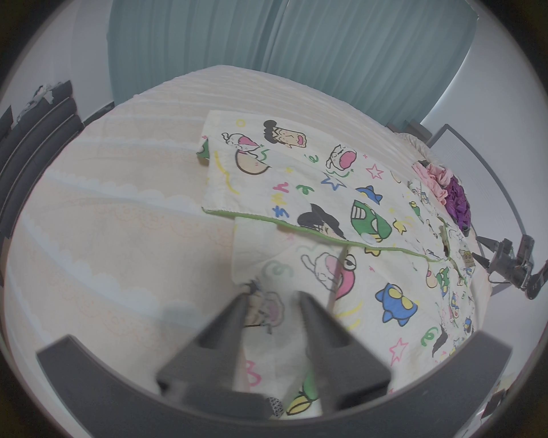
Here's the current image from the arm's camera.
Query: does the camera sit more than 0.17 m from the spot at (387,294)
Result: no
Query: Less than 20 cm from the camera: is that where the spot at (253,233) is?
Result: yes
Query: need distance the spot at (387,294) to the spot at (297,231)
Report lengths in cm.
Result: About 10 cm apart.
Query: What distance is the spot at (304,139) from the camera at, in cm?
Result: About 19 cm from the camera.
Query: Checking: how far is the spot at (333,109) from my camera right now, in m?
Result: Roughly 0.46 m.
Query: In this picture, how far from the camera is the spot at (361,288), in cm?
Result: The camera is 10 cm from the spot at (361,288).
